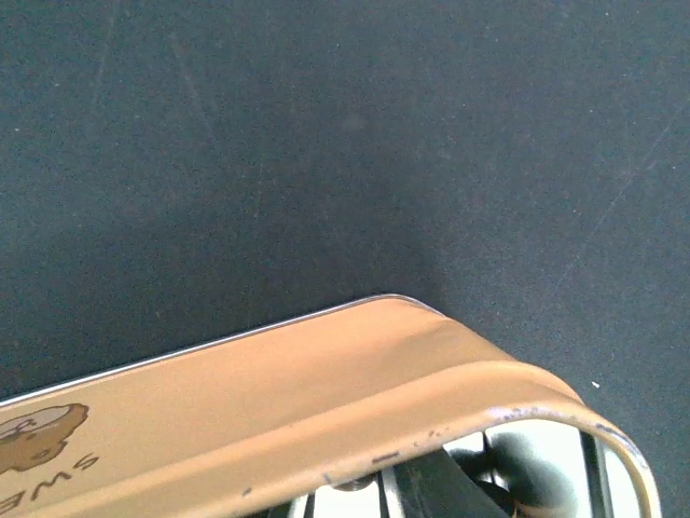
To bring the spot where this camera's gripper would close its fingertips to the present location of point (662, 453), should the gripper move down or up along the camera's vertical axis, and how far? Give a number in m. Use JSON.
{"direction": "down", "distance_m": 0.024}

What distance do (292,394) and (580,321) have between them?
8.9 cm

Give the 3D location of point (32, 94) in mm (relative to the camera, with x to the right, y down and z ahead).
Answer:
(-64, -34, 86)

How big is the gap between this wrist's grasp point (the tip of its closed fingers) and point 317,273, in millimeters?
32

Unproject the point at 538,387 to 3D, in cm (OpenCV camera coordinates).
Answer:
(2.4, 1.6, 5.3)

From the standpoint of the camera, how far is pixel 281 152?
0.096 metres

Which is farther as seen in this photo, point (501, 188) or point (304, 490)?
point (501, 188)

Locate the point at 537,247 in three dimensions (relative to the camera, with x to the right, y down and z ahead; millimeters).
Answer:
(50, -4, 110)

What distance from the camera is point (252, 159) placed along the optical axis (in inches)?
3.74

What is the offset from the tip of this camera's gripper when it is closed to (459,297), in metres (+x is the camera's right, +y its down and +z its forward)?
(0.028, -0.024, 0.012)

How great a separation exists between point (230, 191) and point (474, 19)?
2.78 inches

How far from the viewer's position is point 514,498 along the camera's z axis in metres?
0.100

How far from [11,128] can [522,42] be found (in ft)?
0.381

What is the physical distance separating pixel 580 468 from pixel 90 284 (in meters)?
0.100

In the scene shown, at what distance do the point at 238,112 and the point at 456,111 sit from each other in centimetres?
5.1

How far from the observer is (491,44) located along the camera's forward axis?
10.1cm

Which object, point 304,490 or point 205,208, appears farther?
point 205,208

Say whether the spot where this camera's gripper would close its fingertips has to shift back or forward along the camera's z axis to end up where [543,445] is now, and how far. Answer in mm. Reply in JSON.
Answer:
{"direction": "back", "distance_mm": 19}

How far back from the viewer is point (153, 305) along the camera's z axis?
9.5 cm

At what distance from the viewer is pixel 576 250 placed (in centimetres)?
11.2

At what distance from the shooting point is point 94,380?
0.297 feet

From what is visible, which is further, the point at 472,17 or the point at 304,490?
the point at 472,17

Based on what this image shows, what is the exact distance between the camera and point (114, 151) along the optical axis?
90 mm

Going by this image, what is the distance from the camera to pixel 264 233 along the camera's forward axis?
0.098 metres
